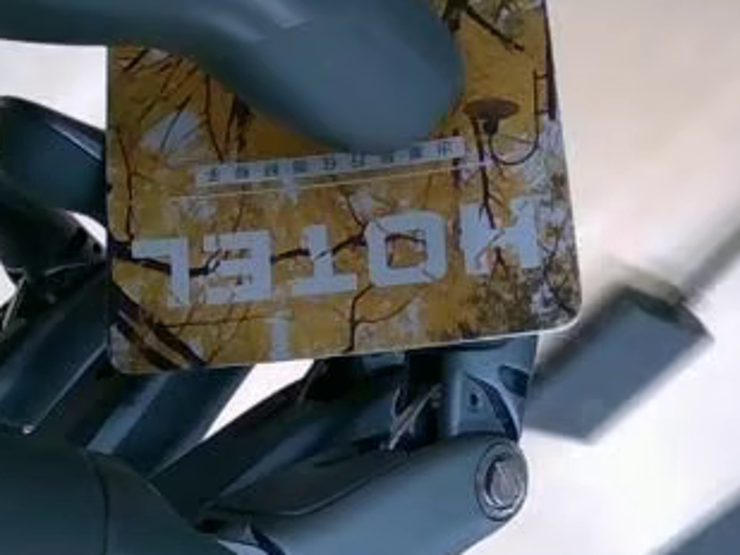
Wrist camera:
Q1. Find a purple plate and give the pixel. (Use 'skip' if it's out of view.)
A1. skip

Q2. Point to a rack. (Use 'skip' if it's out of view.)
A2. skip

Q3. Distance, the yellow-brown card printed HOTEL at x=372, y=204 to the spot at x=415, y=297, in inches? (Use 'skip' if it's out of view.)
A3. 0.5

